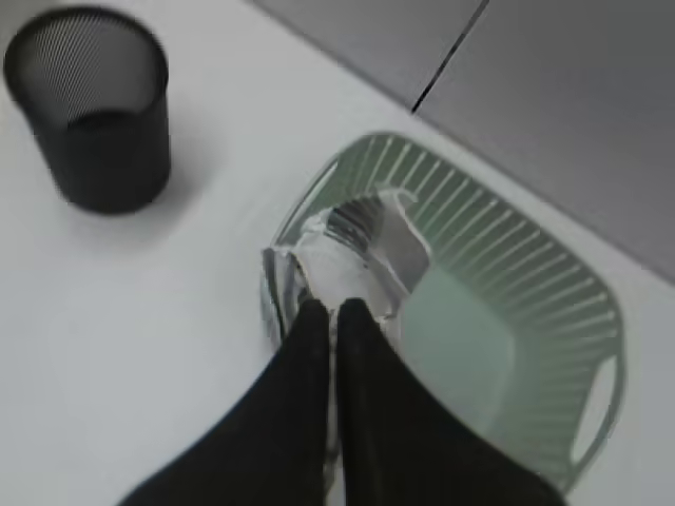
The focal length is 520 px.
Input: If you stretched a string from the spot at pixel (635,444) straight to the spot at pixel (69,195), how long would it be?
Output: 40.5 centimeters
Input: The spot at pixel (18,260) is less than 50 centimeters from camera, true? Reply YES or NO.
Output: YES
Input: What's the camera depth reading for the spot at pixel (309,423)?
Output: 7.3 centimeters
